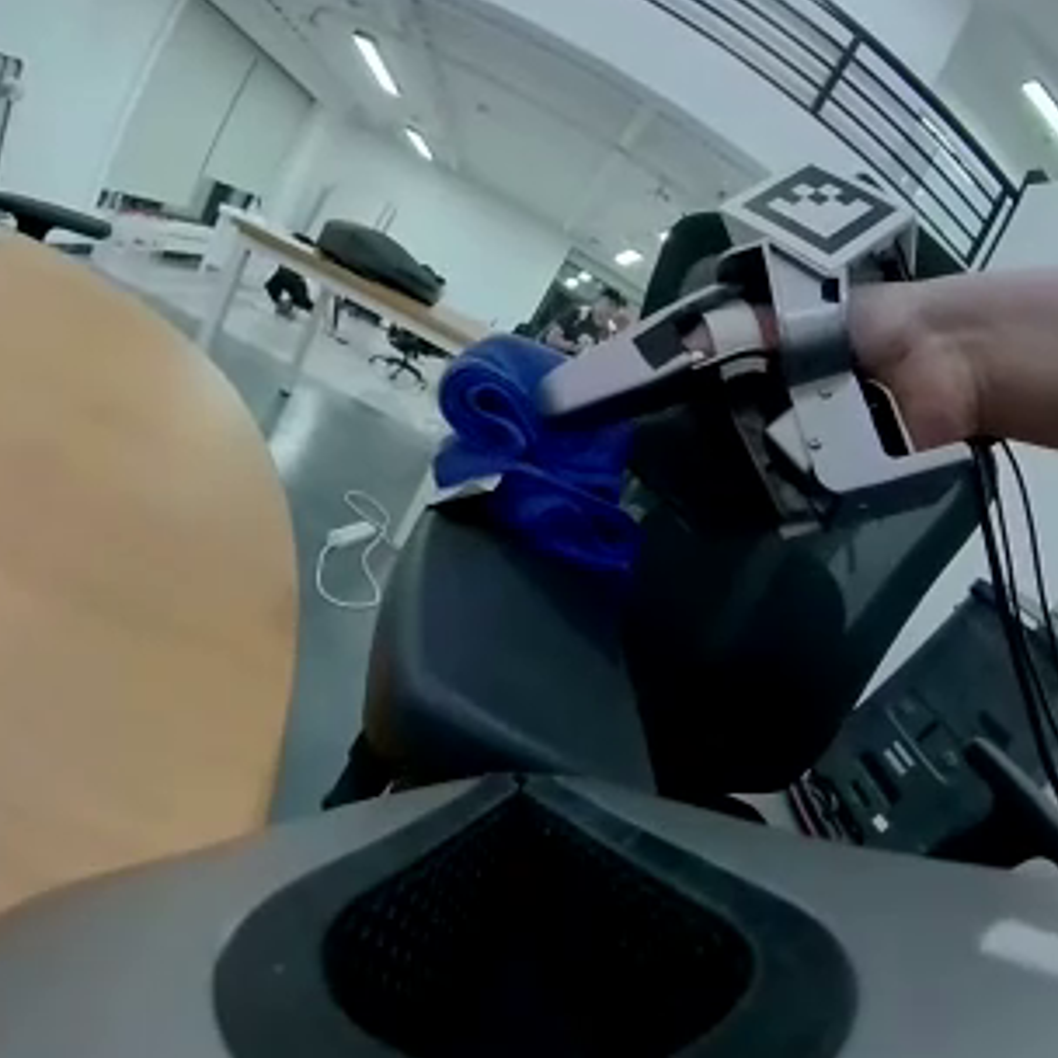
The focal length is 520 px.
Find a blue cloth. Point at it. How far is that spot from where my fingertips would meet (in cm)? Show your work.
Where the fingertips would meet: at (548, 767), depth ≈ 11.0 cm
Blue cloth: at (558, 488), depth ≈ 22.9 cm
Forward = object depth − fingertip depth = 22.9 − 11.0 = 11.9 cm
Right of the fingertips ≈ 1.2 cm
Down from the fingertips ≈ -7.0 cm
Straight-line distance = √(forward² + right² + down²) = √(11.9² + 1.2² + (-7.0)²) = 13.9 cm
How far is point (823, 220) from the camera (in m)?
0.184
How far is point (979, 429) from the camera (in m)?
0.171
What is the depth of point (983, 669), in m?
1.253
